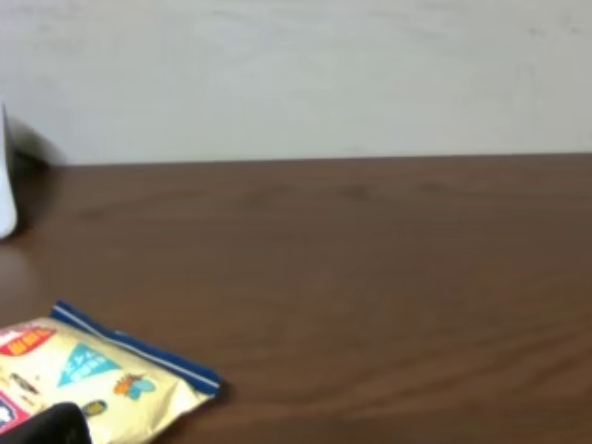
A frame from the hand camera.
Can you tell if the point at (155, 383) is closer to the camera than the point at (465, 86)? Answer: yep
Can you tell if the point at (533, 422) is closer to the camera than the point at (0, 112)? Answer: yep
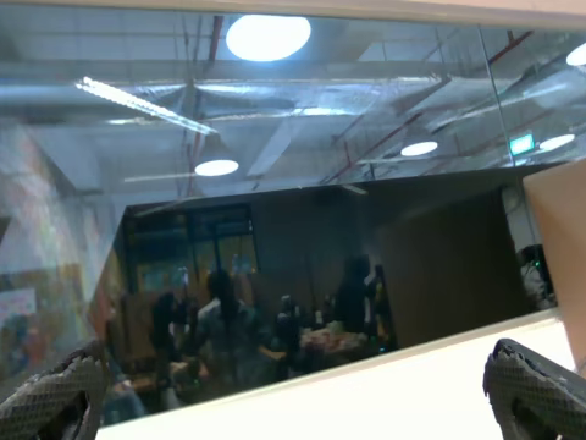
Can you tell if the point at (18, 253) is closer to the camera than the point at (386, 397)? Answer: yep
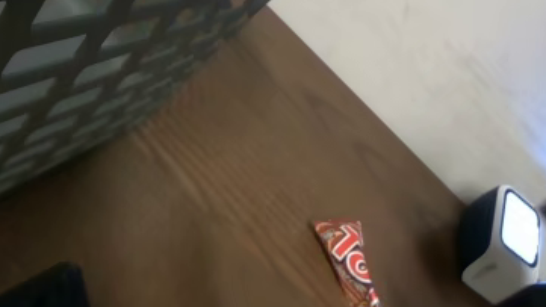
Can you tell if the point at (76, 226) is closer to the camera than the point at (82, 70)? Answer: nope
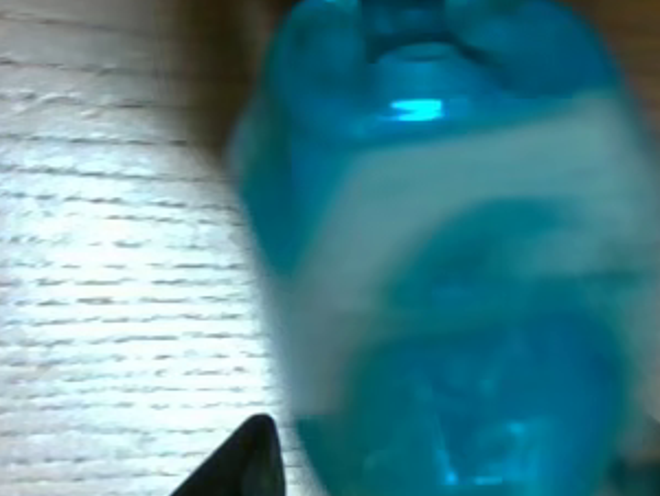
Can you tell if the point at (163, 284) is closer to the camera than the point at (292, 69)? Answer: nope
